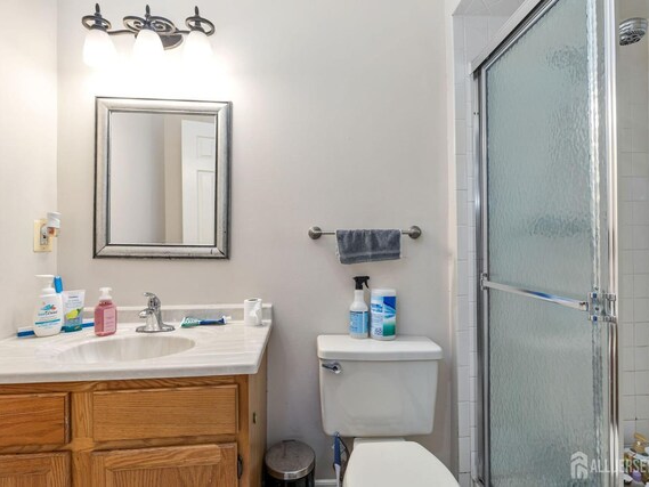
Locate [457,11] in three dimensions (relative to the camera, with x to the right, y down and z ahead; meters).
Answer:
(0.53, -0.91, 1.32)

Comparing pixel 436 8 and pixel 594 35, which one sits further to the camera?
pixel 436 8

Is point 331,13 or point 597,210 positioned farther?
point 331,13

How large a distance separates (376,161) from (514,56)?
1.88ft

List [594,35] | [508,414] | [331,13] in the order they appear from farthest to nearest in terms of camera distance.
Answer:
1. [331,13]
2. [508,414]
3. [594,35]

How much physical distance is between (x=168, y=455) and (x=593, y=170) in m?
1.25

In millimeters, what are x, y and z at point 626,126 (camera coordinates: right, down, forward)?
(1340, -521, 1477)

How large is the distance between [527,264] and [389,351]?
0.54m

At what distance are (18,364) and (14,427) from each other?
0.15m

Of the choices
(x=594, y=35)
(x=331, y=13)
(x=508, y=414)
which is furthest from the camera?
(x=331, y=13)

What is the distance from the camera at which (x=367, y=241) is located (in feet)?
4.32

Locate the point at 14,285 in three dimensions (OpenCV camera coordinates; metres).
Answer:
(-1.04, 0.14, 1.13)

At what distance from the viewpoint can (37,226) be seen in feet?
3.97

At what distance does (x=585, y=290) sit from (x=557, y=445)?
48 cm

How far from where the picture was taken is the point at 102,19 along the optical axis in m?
1.23

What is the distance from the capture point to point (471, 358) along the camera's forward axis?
4.35 feet

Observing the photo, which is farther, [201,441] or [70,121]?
[70,121]

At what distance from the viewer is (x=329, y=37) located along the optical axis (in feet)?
4.56

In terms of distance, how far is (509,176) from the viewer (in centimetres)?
115

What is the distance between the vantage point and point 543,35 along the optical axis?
970 mm

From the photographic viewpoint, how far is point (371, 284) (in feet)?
4.53

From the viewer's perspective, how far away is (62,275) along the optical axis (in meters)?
1.32

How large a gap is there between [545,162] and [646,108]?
100cm
